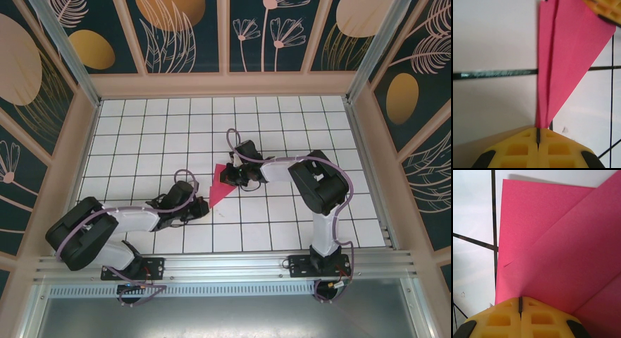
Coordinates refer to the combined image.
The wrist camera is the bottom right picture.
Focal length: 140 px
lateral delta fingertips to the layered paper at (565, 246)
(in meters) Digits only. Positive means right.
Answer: 0.020
